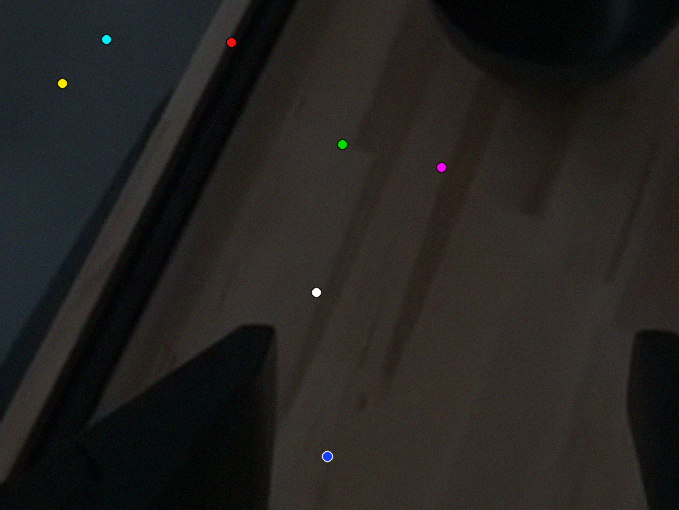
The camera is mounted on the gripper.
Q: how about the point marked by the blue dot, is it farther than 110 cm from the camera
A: no
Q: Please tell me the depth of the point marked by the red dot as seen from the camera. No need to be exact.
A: 56 cm
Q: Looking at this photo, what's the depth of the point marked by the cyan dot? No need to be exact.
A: 162 cm
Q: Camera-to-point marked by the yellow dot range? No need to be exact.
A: 160 cm
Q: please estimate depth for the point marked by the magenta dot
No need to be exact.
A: 54 cm
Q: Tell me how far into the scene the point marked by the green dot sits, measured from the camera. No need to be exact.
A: 55 cm
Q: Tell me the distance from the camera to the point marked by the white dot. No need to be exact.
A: 52 cm
